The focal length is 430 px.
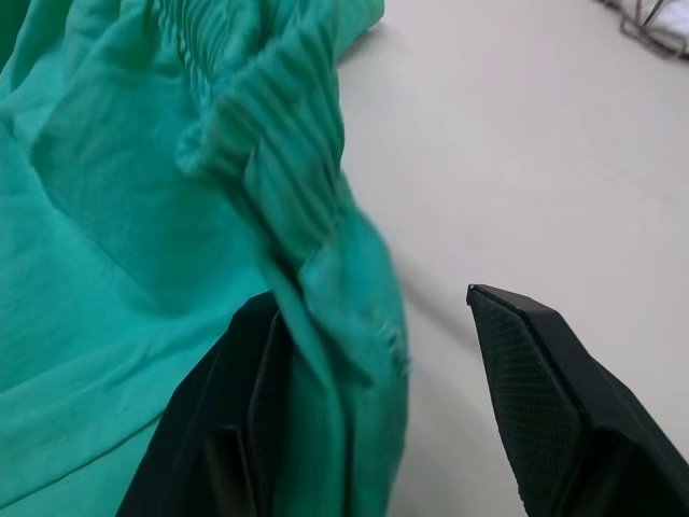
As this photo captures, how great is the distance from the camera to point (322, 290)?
0.070 metres

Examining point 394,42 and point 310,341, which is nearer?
point 310,341

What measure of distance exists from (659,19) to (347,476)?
1.618ft

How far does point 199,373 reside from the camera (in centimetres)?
6.6

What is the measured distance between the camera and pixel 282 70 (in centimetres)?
6.5

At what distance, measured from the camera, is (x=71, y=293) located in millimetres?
106

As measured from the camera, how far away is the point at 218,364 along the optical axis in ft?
0.217

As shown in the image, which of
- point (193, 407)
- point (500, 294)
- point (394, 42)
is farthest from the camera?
point (394, 42)

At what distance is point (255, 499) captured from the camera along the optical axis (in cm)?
6.4

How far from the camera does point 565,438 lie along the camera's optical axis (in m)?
0.063

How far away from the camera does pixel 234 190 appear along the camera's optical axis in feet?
0.226

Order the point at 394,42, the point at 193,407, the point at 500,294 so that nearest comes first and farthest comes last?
1. the point at 193,407
2. the point at 500,294
3. the point at 394,42

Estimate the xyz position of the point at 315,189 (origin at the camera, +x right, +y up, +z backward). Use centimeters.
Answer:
(-0.4, 1.1, -6.9)

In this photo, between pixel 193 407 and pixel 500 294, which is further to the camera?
pixel 500 294

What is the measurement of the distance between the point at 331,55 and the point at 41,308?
3.67 inches

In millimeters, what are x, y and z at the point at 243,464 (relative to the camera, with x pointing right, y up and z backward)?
(-14, -30, -61)

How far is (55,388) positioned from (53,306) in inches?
0.86

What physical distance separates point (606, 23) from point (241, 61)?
17.85 inches

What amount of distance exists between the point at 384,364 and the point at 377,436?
0.042 ft

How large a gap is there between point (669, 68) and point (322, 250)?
0.417m

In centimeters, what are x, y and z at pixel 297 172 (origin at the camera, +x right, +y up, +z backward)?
(-0.7, 1.4, -6.7)

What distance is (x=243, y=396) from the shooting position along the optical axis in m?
0.062
